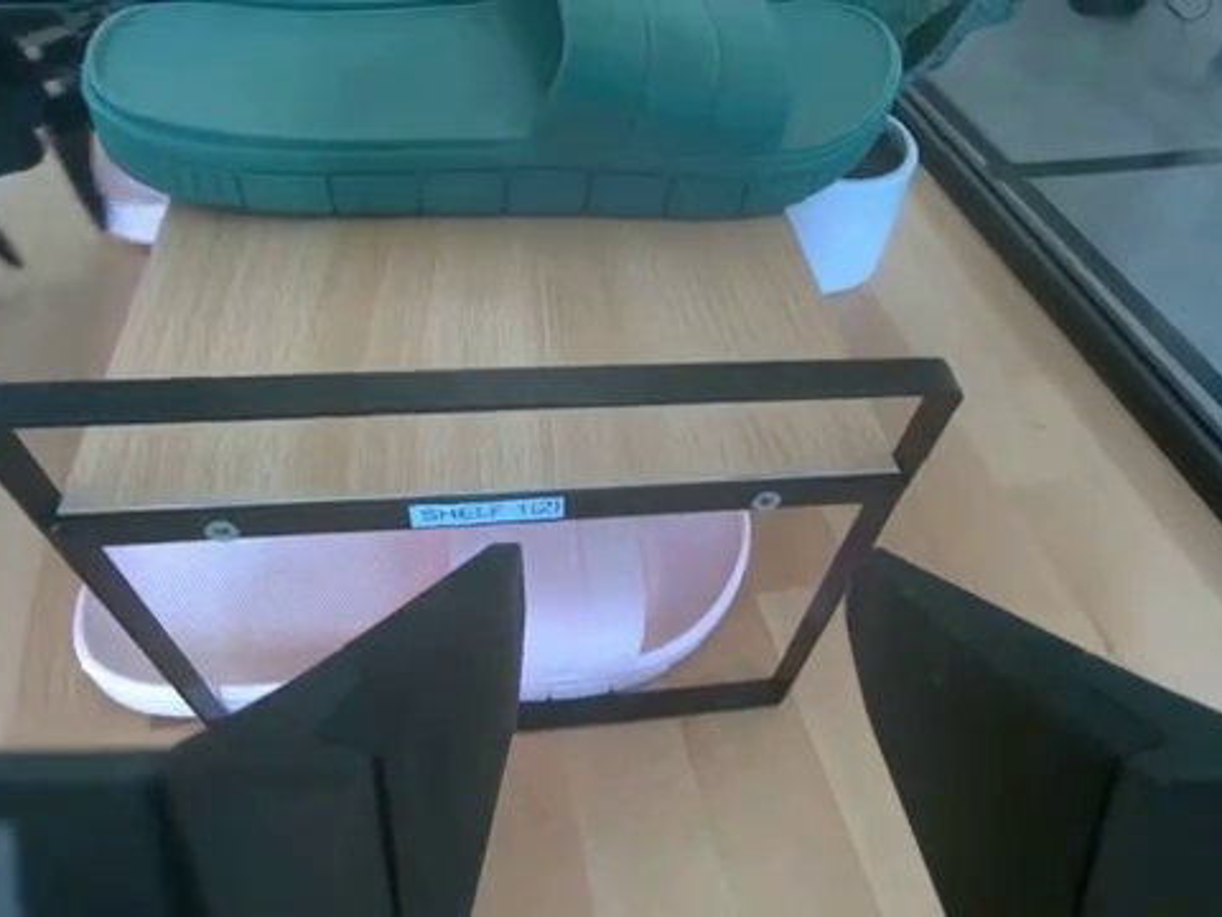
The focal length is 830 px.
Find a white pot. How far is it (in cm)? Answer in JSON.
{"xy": [849, 217], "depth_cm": 44.2}
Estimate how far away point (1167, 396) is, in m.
0.419
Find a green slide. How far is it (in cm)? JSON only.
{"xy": [683, 110], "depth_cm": 24.0}
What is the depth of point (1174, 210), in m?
2.154
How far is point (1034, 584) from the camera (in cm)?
36.3
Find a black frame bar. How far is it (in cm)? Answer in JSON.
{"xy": [332, 396], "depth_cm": 16.1}
